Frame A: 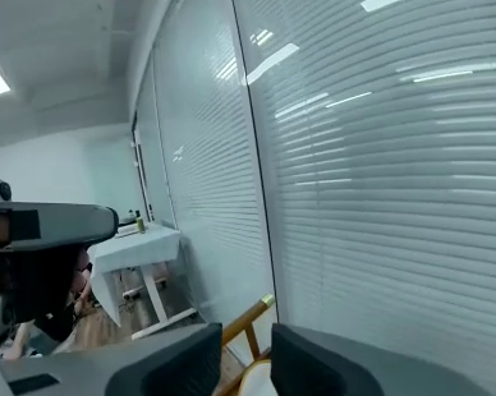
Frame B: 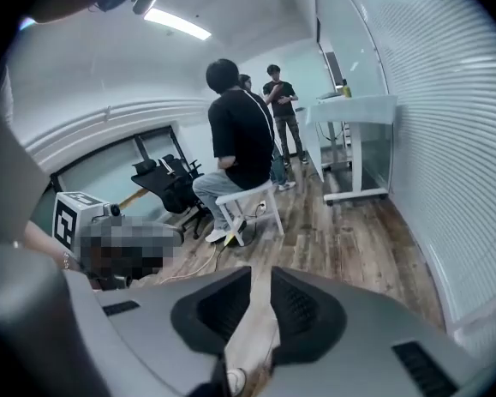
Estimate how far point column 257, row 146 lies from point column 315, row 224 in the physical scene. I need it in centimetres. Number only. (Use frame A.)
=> 27.2
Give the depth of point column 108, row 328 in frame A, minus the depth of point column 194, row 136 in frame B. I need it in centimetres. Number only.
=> -168.9
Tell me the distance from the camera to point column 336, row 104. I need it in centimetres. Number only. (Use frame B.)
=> 56.7
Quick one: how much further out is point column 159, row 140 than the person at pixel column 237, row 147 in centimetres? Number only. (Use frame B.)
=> 189.2
